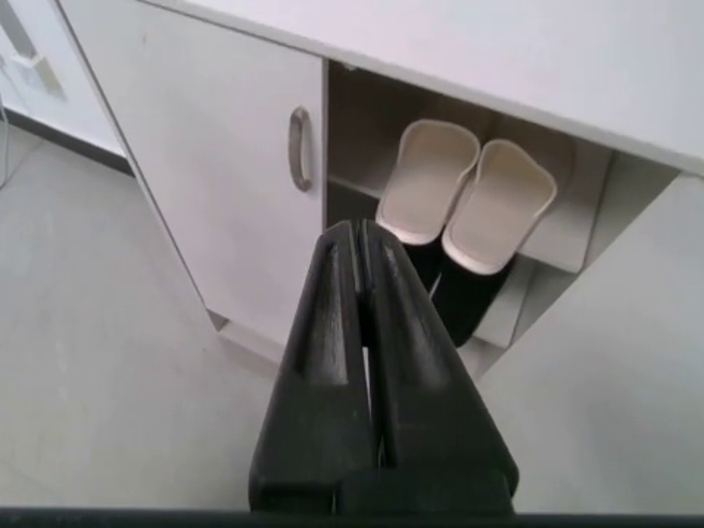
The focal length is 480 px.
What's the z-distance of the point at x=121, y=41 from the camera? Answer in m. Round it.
0.43 metres.
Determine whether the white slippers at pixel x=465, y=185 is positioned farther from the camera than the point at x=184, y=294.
Nope.
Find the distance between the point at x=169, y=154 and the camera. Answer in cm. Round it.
55 centimetres.
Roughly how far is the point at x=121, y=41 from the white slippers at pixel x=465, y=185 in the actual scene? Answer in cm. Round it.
39 centimetres.
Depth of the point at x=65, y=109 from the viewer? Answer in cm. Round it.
120 centimetres.
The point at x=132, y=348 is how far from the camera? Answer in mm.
1118 millimetres.
